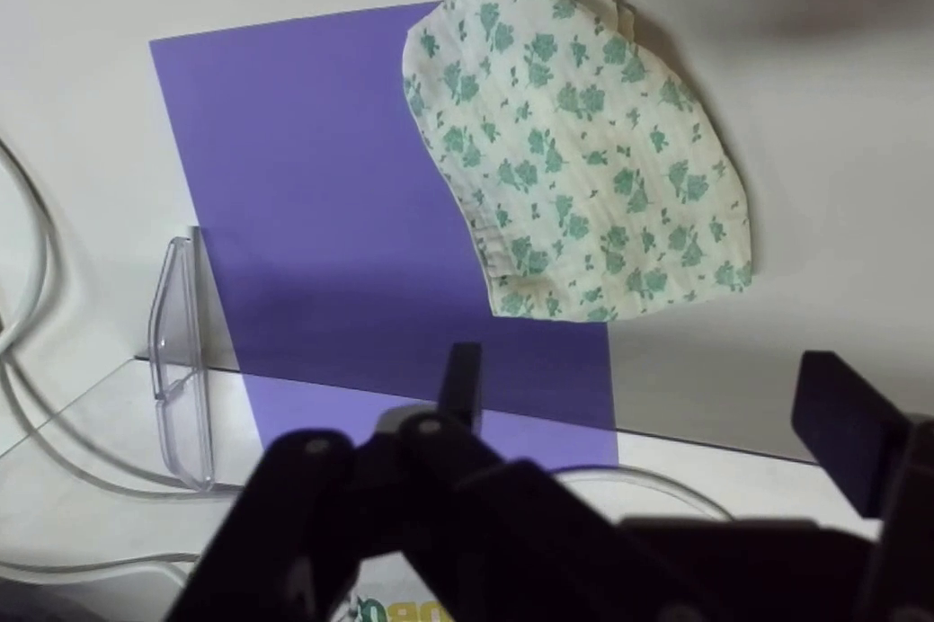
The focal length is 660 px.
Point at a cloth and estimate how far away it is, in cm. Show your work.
Pixel: (572, 142)
Edge pixels: (454, 197), (695, 98)
Size in the image = √((695 - 454)² + (197 - 98)²) = 261 px
Real size ≈ 15.5 cm
Depth = focal length × real size / size in the image = 660 × 15.5 / 261 = 39.2 cm
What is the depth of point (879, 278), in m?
0.415
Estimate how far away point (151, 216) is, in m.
0.432
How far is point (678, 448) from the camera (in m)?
0.462
